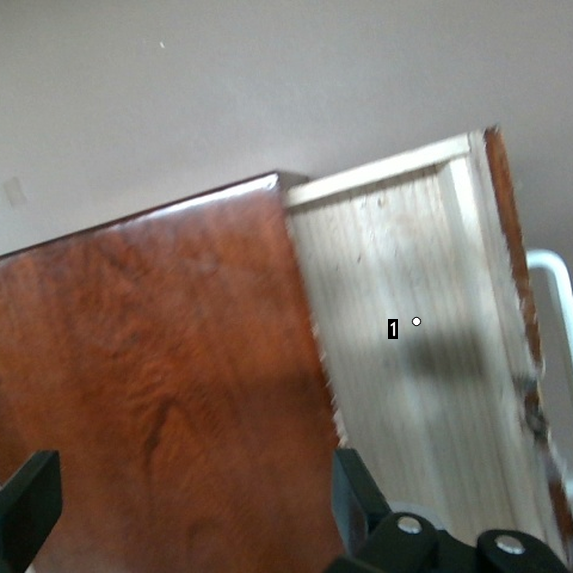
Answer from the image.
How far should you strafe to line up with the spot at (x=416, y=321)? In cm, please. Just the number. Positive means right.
14.5

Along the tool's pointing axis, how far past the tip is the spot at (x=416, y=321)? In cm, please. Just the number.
16.9

